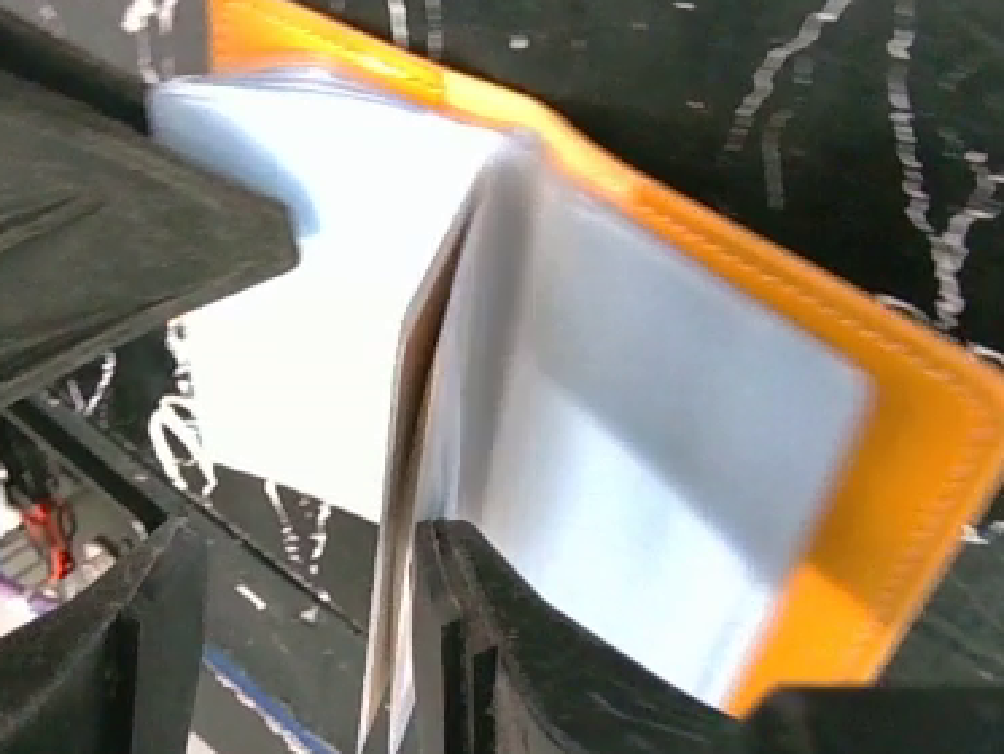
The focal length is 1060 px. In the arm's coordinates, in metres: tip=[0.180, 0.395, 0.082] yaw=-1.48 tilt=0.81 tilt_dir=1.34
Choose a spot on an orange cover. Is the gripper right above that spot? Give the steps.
Orange cover: at (946, 426)
Spot straight below the gripper: (506, 400)
Error right in the picture ≈ 0.062 m
Error up in the picture ≈ 0.028 m, ignoring height (the point only appears below the landing spot because of the viewpoint)
Picture right, in the arm's axes = (cos(yaw), sin(yaw)) = (cos(-1.48), sin(-1.48)) = (0.091, -0.996)
Picture up, in the arm's axes = (-sin(yaw), cos(yaw)) = (0.996, 0.091)
Move = error right * picture right + error up * picture up = 0.062 * (0.091, -0.996) + 0.028 * (0.996, 0.091) = (0.034, -0.059) m
Goal = tip + move = (0.180, 0.395) + (0.034, -0.059) = (0.214, 0.336) m
Distance to move = sqrt(0.034^2 + (-0.059)^2) = 0.068 m
Lined up (within 0.02 m)? 0.068 >= 0.02, so no
